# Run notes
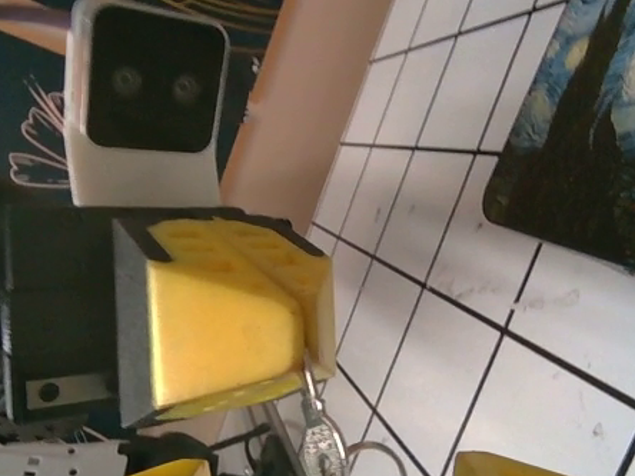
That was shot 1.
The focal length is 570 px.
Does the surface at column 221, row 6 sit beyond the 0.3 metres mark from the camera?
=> Yep
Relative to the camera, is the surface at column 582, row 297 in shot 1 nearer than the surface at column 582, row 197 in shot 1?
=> Nope
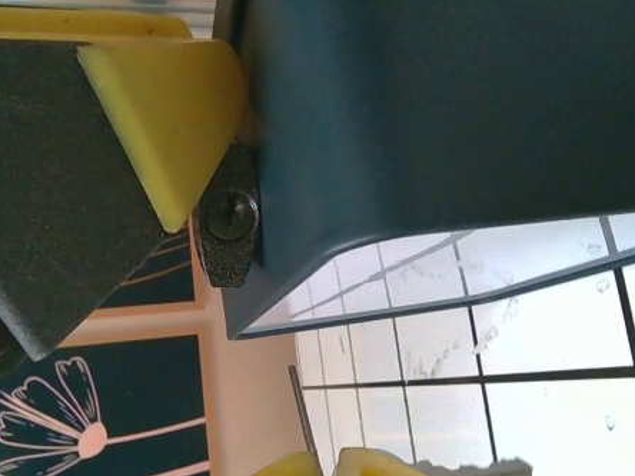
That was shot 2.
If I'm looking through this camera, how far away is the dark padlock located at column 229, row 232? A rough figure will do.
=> Somewhere near 0.12 metres.
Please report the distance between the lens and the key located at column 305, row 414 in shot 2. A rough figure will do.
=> Depth: 0.65 metres.
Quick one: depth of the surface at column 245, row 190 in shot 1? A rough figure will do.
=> Approximately 0.73 metres.
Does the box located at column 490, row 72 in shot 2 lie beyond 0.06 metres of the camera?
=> Yep
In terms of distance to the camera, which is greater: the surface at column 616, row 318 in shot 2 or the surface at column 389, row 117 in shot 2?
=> The surface at column 616, row 318 in shot 2 is more distant.
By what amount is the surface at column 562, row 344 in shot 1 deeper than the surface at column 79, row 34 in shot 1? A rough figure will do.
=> About 0.11 metres further away.
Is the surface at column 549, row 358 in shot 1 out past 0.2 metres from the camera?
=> Yep
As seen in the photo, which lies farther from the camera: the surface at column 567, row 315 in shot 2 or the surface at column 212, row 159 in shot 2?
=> Looks like the surface at column 567, row 315 in shot 2.
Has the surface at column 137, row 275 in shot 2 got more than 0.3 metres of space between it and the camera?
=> Yep
